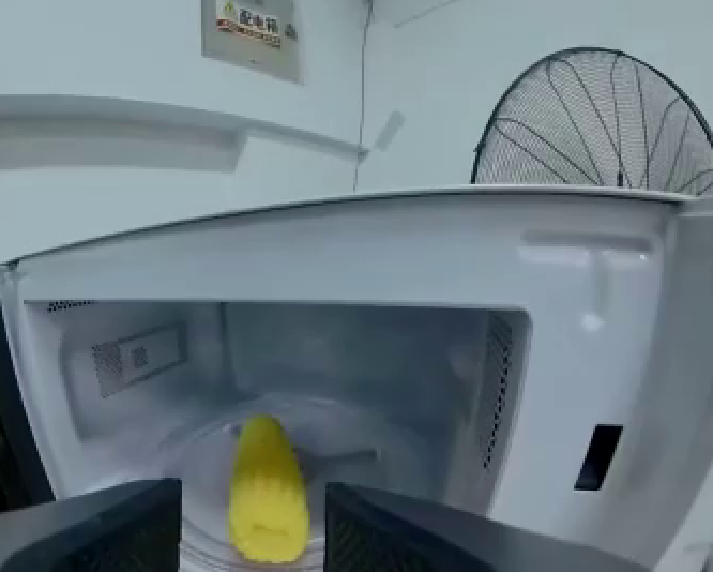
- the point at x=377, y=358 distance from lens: 383 millimeters
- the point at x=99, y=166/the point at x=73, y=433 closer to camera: The point at x=73, y=433
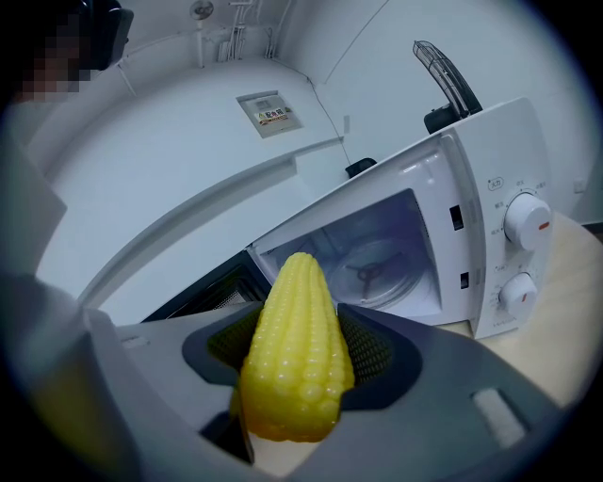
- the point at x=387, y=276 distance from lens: 271 millimeters
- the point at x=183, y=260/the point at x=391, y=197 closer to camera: The point at x=391, y=197
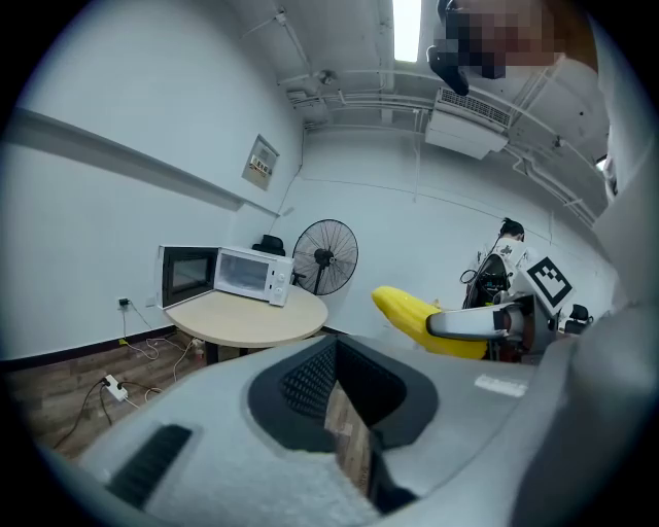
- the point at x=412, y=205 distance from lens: 1822 millimeters
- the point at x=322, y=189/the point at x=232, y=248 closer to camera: The point at x=232, y=248
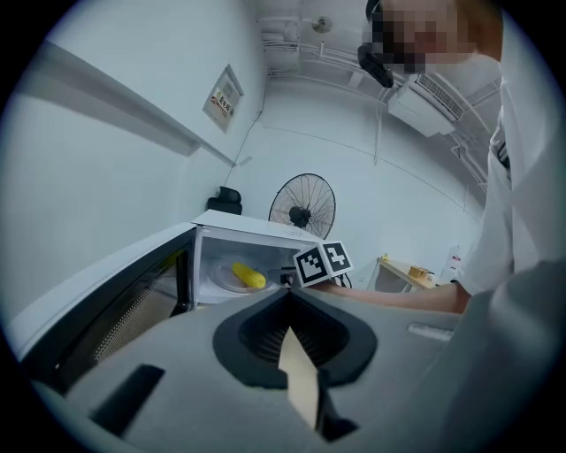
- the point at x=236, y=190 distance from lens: 1666 millimeters
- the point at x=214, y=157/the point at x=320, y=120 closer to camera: The point at x=214, y=157
